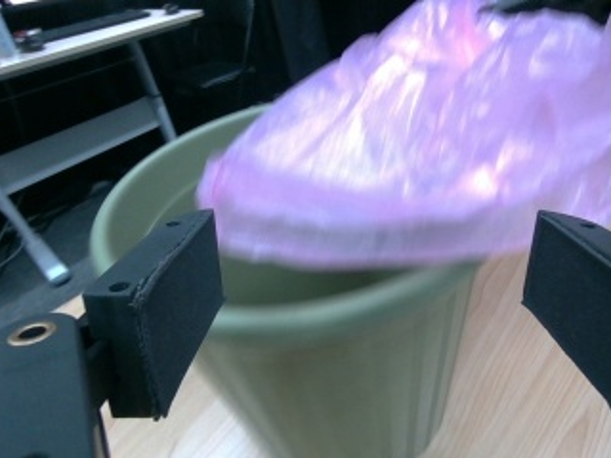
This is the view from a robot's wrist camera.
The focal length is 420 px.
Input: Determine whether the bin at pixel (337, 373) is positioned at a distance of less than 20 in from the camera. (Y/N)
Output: Y
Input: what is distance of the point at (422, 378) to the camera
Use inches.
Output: approx. 8.2 in
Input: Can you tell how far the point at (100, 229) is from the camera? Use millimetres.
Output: approx. 213 mm
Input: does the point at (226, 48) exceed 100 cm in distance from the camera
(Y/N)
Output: Y
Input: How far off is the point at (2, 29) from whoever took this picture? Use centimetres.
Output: approx. 121.6 cm
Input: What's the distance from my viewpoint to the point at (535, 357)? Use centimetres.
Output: approx. 31.9 cm
